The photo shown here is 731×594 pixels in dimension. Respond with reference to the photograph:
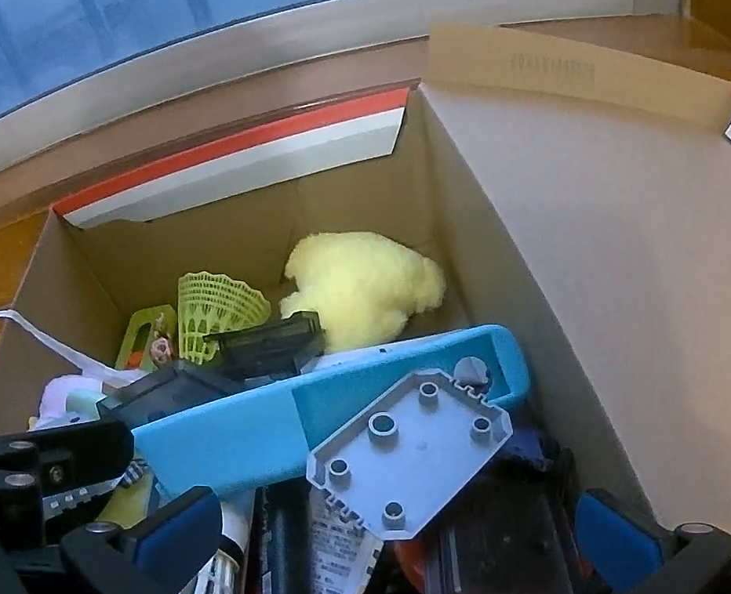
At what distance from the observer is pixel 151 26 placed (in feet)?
1.501

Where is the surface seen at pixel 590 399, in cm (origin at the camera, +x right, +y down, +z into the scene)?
(6.8, 3.0, 16.5)

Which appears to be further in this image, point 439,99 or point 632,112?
point 632,112

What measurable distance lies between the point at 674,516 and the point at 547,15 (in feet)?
1.495

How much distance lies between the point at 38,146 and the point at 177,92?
15.5 centimetres

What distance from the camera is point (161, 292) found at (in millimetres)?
398

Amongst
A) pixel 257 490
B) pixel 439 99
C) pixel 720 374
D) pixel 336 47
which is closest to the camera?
pixel 720 374

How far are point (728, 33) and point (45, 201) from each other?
0.589 m

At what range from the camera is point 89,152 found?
0.457 meters

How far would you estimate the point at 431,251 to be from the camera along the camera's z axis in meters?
0.392

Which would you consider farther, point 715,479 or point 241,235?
point 241,235

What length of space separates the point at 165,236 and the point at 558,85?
270mm

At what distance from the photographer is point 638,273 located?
205 millimetres

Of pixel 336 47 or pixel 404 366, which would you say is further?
pixel 336 47

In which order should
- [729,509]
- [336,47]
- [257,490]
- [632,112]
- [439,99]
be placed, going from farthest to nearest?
[336,47] > [632,112] > [439,99] > [257,490] > [729,509]

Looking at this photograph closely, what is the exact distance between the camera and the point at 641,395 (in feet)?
0.523

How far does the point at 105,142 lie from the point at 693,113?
1.541ft

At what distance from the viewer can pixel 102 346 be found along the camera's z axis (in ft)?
1.196

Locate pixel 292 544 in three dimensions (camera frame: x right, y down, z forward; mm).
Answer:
(-26, 85, 188)

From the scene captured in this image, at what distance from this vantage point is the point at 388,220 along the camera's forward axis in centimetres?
38.7

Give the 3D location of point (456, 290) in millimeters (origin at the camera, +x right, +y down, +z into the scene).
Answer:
(56, -4, 359)

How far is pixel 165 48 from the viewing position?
463 mm

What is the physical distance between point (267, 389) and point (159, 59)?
388mm
